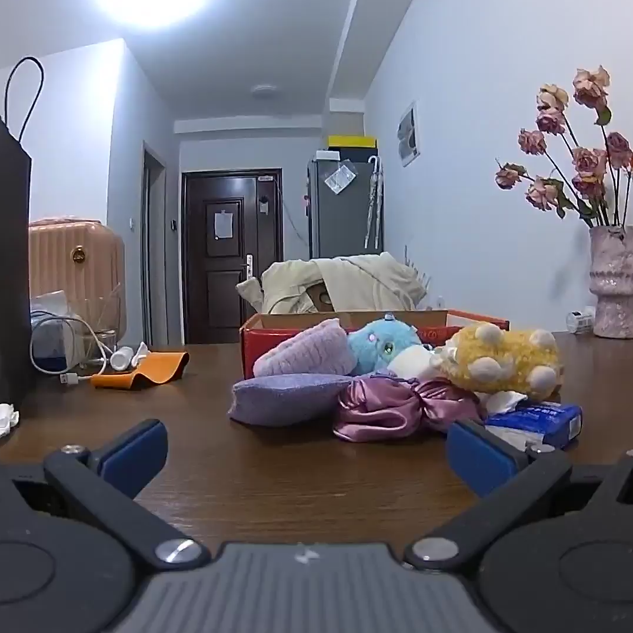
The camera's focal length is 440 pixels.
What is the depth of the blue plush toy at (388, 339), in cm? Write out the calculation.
Real size: about 6.7 cm
Edges: (357, 358), (413, 326)
Apparent size = sqrt((413 - 357)^2 + (358 - 326)^2) = 64 px
Depth = focal length * real size / apparent size = 440 * 6.7 / 64 = 46.1 cm
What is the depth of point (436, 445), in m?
0.32
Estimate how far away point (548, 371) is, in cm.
30.7
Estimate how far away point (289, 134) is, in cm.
484.0
